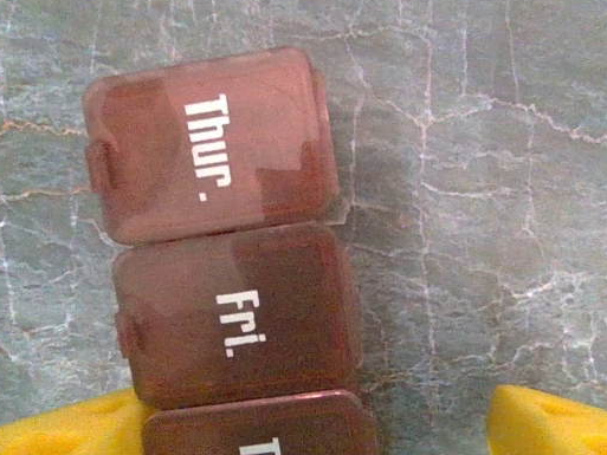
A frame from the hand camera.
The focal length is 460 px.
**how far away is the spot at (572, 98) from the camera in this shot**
9.2 cm

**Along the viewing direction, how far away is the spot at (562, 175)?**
9.3 cm

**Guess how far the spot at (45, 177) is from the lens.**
10.4 cm

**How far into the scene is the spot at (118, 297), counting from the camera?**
7.5 cm

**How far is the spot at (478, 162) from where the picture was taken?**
9.4 cm

